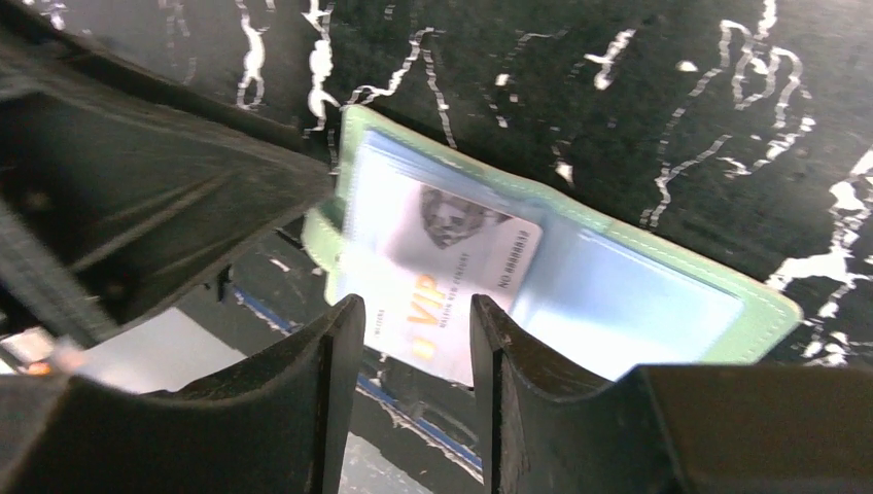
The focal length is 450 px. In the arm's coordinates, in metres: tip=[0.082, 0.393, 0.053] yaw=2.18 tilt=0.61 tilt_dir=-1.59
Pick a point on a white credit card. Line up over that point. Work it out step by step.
White credit card: pixel (441, 249)
Spot straight below the gripper: (446, 271)
Error right in the picture ≈ -0.002 m
Error up in the picture ≈ 0.009 m
Picture right, in the arm's axes = (cos(yaw), sin(yaw)) = (cos(2.18), sin(2.18)) = (-0.572, 0.820)
Picture up, in the arm's axes = (-sin(yaw), cos(yaw)) = (-0.820, -0.572)
Move = error right × picture right + error up × picture up = -0.002 × (-0.572, 0.820) + 0.009 × (-0.820, -0.572) = (-0.006, -0.007) m
New position = tip + move = (0.082, 0.393) + (-0.006, -0.007) = (0.076, 0.386) m
Length of the move = √((-0.006)² + (-0.007)²) = 0.009 m
Lined up before moving (within 0.02 m)? 0.009 < 0.02, so yes
